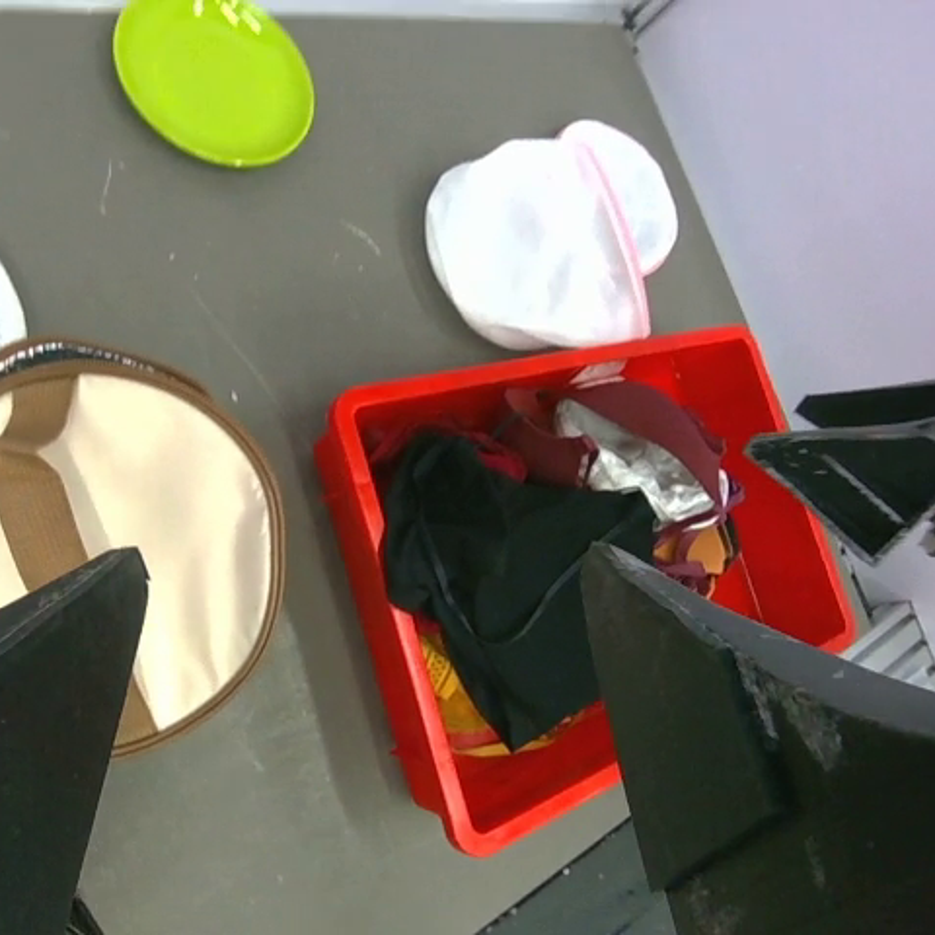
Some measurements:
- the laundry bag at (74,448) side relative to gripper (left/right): left
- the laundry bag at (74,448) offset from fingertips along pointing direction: 132 millimeters
